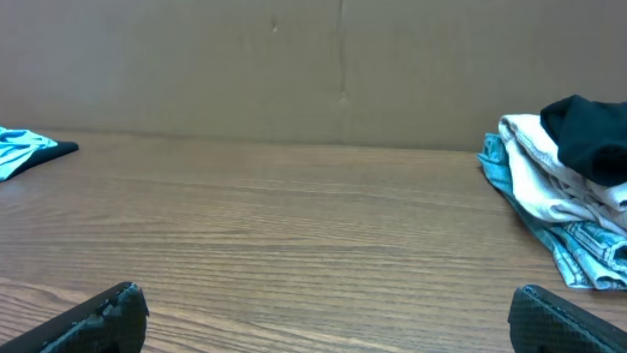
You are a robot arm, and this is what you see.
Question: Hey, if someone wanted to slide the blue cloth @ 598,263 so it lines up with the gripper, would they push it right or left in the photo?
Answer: left

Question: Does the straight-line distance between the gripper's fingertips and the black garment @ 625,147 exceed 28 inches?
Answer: No.

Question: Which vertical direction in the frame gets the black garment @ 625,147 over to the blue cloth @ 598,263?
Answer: down

